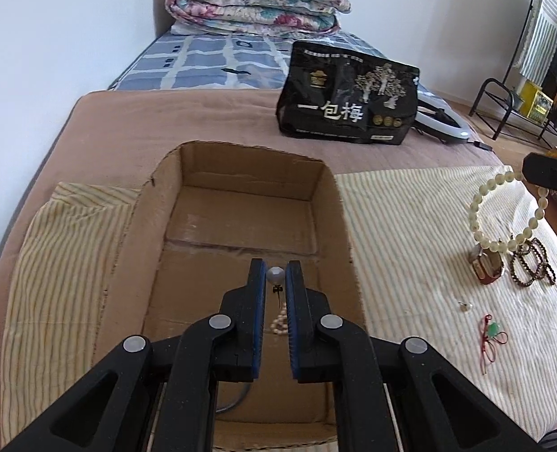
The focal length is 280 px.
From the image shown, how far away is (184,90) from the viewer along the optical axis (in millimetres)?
472

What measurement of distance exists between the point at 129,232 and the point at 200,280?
0.080m

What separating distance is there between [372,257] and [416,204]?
0.129 metres

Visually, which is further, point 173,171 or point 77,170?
point 77,170

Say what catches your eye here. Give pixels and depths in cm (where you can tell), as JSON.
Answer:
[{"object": "red-strapped watch", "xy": [487, 267], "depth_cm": 29.9}, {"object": "open cardboard box", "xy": [245, 166], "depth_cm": 29.2}, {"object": "pearl bracelet", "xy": [280, 323]}, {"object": "pearl stud earring", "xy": [276, 275]}]

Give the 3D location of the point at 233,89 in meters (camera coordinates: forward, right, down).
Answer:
(0.497, -0.090, -0.272)

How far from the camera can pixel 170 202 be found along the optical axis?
0.894 feet

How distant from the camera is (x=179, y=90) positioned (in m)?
0.468

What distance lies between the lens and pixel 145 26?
0.677m

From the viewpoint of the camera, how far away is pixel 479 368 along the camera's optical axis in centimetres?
21.2

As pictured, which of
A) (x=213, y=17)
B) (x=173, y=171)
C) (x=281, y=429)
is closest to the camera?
(x=281, y=429)

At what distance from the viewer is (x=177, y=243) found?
0.845 feet

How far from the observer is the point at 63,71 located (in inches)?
12.26

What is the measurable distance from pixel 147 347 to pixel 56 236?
0.265 m

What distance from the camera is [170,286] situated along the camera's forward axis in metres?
0.231

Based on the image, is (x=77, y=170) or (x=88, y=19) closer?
(x=77, y=170)

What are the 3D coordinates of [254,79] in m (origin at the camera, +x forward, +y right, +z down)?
(0.571, -0.056, -0.338)

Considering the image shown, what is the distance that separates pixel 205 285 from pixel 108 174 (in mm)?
207
